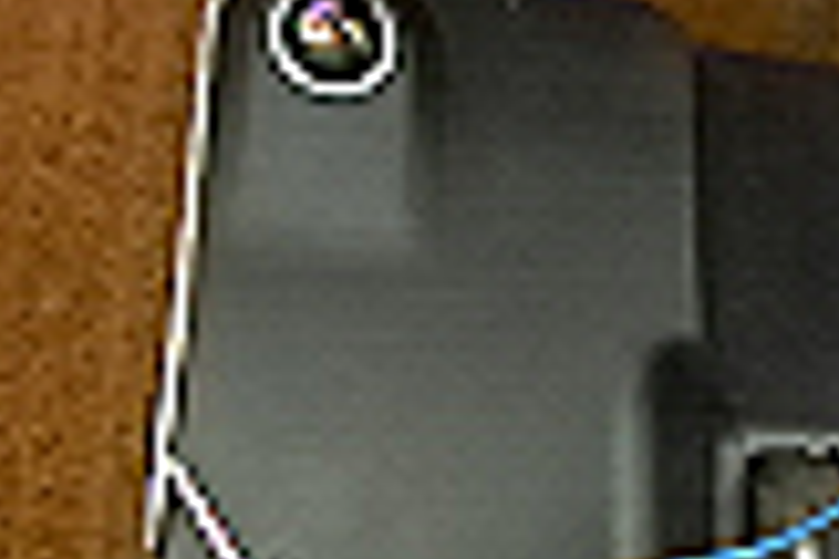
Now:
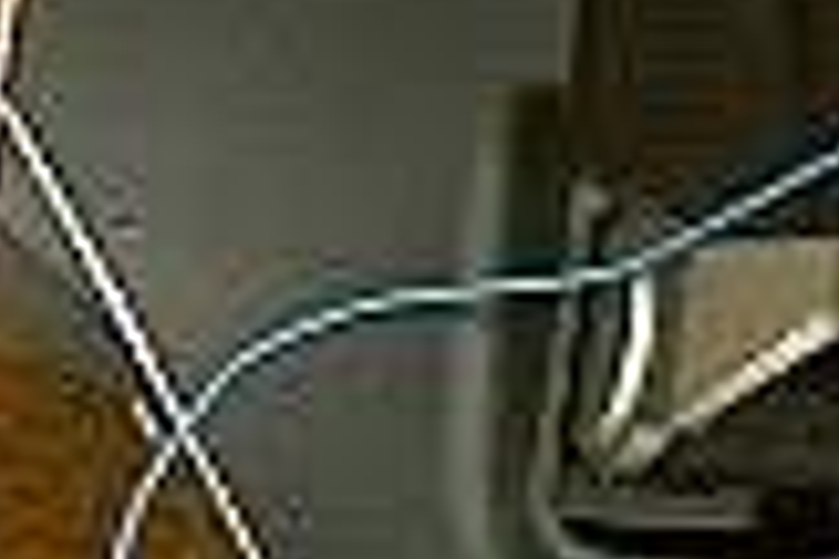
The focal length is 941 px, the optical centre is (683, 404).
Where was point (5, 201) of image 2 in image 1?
[176, 553]
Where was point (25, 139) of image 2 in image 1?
[191, 493]
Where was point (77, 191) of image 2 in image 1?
[242, 538]
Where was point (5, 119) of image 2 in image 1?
[171, 476]
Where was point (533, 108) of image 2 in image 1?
[667, 368]
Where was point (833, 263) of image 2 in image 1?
out of view
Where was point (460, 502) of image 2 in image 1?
out of view
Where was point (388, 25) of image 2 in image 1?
[516, 316]
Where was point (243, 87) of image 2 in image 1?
[385, 404]
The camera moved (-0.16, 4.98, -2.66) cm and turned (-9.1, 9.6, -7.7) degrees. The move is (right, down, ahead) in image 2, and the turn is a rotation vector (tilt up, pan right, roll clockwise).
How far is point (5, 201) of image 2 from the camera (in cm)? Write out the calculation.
Same point in image 1: (176, 553)
Lens distortion: small
Without the rotation = (176, 553) rotated by (9.1, -9.6, 7.7) degrees = (-52, 323)
Disparity in y = 323 - 201 = 122 px
Pixels from centre = 323 - 404 = -81 px
Depth = (focal length · move down - pixels from centre · move ahead) / disparity = (941 · 4.98 - (-81) · (-2.66)) / 122 = (4686.18 - 215.46) / 122 = 4470.72 / 122 = 36.6 cm
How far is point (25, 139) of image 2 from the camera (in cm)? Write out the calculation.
Same point in image 1: (191, 493)
Lens distortion: small
Without the rotation = (191, 493) rotated by (9.1, -9.6, 7.7) degrees = (-31, 259)
Disparity in y = 259 - 139 = 120 px
Pixels from centre = 259 - 404 = -145 px
Depth = (focal length · move down - pixels from centre · move ahead) / disparity = (941 · 4.98 - (-145) · (-2.66)) / 120 = (4686.18 - 385.7) / 120 = 4300.48 / 120 = 35.8 cm
